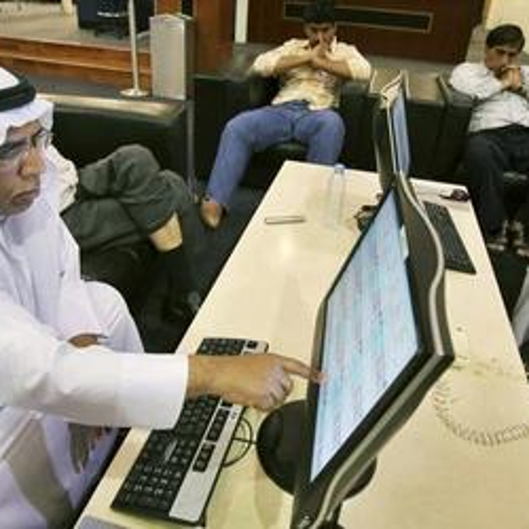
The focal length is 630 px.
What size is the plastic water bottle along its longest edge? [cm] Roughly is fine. 19 centimetres.
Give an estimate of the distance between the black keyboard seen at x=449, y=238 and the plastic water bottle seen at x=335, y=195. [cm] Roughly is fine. 40 centimetres.
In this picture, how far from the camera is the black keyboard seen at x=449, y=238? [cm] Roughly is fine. 172 centimetres.
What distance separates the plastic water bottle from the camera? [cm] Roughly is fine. 196 centimetres.
